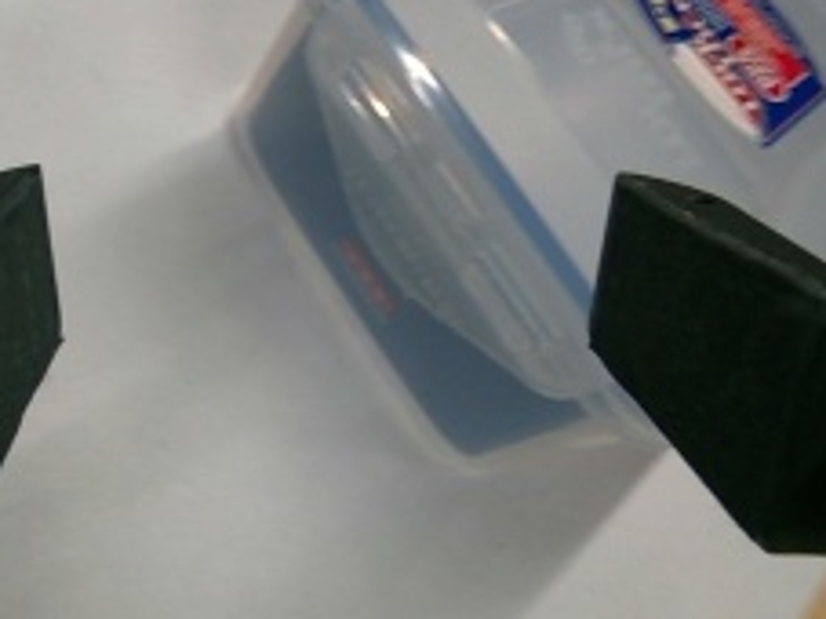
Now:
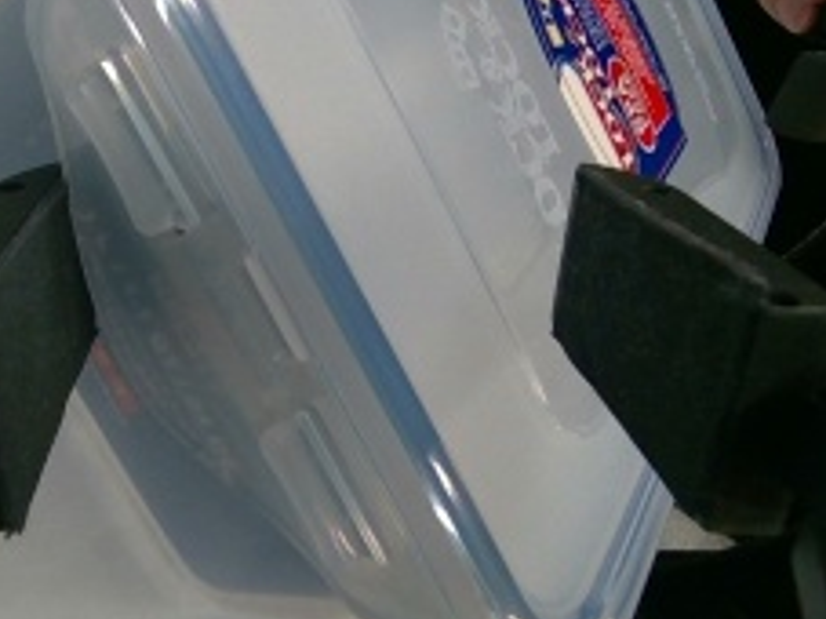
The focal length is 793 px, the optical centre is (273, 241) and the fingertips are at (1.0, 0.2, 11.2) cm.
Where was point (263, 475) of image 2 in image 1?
[475, 306]
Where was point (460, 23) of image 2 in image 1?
[579, 23]
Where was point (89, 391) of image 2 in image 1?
[354, 305]
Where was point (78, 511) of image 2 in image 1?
[346, 399]
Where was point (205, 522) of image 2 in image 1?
[448, 392]
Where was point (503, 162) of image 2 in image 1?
[620, 106]
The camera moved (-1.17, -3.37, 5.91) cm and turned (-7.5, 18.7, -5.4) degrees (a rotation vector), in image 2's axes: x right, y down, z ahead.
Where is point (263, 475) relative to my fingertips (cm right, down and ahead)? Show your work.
Same point in image 1: (475, 306)
Lens distortion: small
Corrected for the turn = (475, 306) rotated by (7.5, -18.7, 5.4) degrees = (210, 207)
Disparity in y = 207 - 475 = -268 px
Pixels from centre = 207 - 241 = -34 px
Depth = (focal length * move down - pixels from centre * move ahead) / disparity = (793 * (-3.37) - (-34) * 5.91) / (-268) = (-2672.41 - (-200.94)) / (-268) = -2471.47 / (-268) = 9.2 cm
Right of the camera = (x - centre x) * depth / focal length = (263 - 273) * 9.2 / 793 = -0.1 cm
Down from the camera = (y - centre y) * depth / focal length = (475 - 241) * 9.2 / 793 = 2.7 cm
From the fingertips = (right, down, depth) - fingertips = (-0.1, 2.7, 9.2) - (1.0, 0.2, 11.2) = (-1.1, 2.5, -2.0) cm
Between the fingers? no
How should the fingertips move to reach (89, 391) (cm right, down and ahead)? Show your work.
Same point in image 1: (354, 305)
Lens distortion: small
Corrected for the turn = (354, 305) rotated by (7.5, -18.7, 5.4) degrees = (90, 195)
Disparity in y = 195 - 391 = -196 px
Pixels from centre = 195 - 241 = -46 px
Depth = (focal length * move down - pixels from centre * move ahead) / disparity = (793 * (-3.37) - (-46) * 5.91) / (-196) = (-2672.41 - (-271.86)) / (-196) = -2400.55 / (-196) = 12.2 cm
Right of the camera = (x - centre x) * depth / focal length = (89 - 273) * 12.2 / 793 = -2.8 cm
Down from the camera = (y - centre y) * depth / focal length = (391 - 241) * 12.2 / 793 = 2.3 cm
From the fingertips = (right, down, depth) - fingertips = (-2.8, 2.3, 12.2) - (1.0, 0.2, 11.2) = (-3.8, 2.1, 1.0) cm
Between the fingers? no
